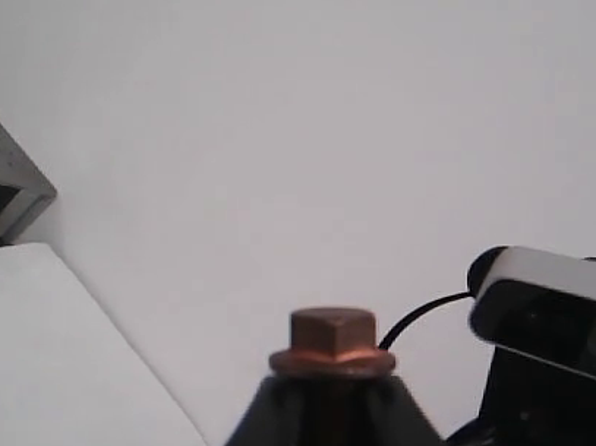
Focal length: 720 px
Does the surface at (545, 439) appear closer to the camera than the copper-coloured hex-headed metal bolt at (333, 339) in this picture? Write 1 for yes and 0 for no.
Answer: 0
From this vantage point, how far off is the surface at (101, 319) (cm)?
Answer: Roughly 82.5 cm.
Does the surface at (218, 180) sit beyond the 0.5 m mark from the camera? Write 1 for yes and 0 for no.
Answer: 1
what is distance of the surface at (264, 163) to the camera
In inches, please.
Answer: Roughly 31.4 in.
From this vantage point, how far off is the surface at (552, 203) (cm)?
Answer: Roughly 71.2 cm.
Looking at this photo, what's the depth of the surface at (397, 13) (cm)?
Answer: Roughly 76.4 cm.
